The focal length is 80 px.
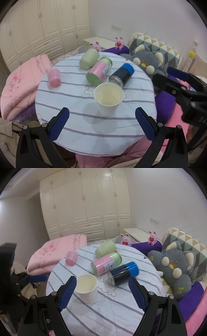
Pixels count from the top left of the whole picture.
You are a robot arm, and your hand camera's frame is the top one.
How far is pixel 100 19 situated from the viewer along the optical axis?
1334mm

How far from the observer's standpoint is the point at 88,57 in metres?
0.372

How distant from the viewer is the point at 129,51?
96.6 centimetres

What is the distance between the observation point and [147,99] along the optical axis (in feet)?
0.893

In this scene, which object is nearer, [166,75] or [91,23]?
[166,75]

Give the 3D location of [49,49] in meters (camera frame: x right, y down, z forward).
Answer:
(-1.234, -0.832, 1.455)

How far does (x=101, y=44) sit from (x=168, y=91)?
144.4 centimetres

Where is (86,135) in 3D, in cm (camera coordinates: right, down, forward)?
(-4.3, 14.4, 19.1)

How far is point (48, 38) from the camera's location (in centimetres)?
126.4

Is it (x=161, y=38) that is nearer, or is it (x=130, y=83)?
(x=130, y=83)

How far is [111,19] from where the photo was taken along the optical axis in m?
1.137

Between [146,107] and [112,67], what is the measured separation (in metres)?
0.260

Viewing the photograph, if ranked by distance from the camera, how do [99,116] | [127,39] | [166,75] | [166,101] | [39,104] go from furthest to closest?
[127,39] > [166,75] > [166,101] > [39,104] > [99,116]

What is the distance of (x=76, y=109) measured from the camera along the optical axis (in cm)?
25.3

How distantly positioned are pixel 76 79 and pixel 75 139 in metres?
0.252

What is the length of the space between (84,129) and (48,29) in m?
1.990

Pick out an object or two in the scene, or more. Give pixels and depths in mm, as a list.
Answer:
- paper cup [108, 98]: 246 mm
- blue-capped can [122, 75]: 281 mm
- green cup [89, 60]: 369 mm
- pink-and-green can [98, 72]: 293 mm
- pink cup [53, 77]: 290 mm
- whole round tabletop [54, 98]: 279 mm

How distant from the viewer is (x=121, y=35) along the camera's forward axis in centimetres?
122.9
